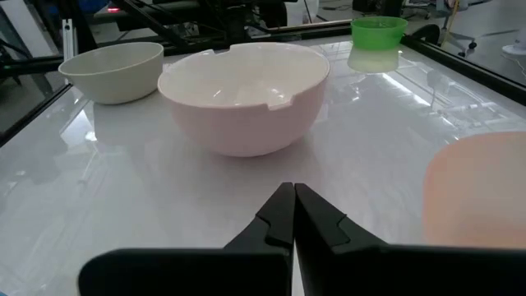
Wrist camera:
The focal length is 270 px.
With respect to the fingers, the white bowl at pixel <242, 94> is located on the left.
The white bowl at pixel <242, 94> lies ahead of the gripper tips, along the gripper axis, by 28.9 centimeters.
